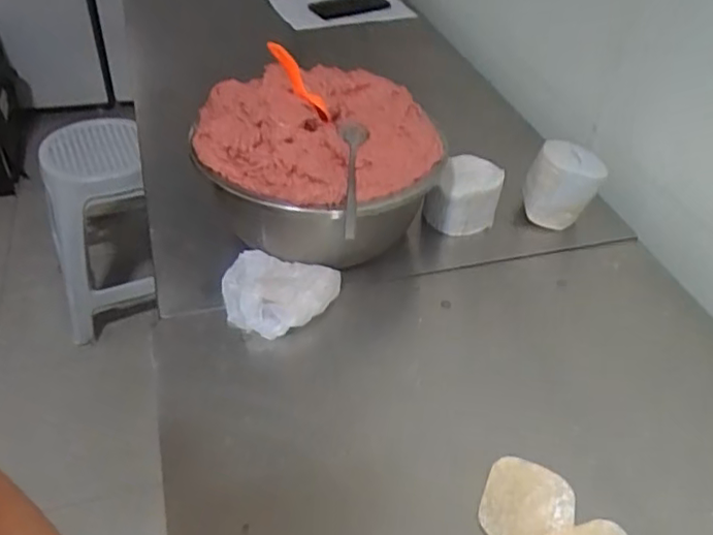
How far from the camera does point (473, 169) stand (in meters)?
0.806

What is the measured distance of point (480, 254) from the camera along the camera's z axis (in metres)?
0.781

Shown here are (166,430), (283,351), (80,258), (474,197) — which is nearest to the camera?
(166,430)

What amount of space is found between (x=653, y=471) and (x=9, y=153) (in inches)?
83.94

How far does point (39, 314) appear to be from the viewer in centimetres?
172.9

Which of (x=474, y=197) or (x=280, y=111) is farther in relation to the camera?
(x=474, y=197)

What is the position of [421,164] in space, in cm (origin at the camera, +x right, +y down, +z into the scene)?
(7.3, -11.5, 71.0)

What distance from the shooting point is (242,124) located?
0.692 m

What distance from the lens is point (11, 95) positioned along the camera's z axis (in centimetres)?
222.5

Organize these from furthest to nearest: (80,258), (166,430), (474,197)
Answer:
(80,258)
(474,197)
(166,430)

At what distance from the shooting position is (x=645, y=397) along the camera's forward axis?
0.641 m

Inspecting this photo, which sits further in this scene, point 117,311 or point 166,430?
point 117,311

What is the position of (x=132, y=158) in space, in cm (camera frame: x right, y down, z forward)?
(-52.3, -25.4, 148.0)

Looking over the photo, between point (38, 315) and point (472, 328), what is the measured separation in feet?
4.721

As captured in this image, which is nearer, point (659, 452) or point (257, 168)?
point (659, 452)

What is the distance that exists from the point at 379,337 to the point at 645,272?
13.44 inches

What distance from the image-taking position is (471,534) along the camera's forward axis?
51.6cm

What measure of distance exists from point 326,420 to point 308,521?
9.7cm

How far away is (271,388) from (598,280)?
0.407 metres

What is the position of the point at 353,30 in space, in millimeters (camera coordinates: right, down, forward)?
(-5, -417, 1119)

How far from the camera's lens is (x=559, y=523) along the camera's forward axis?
1.752 ft

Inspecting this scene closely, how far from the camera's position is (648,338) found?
68.8 centimetres

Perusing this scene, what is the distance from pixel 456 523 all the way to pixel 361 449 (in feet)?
0.336
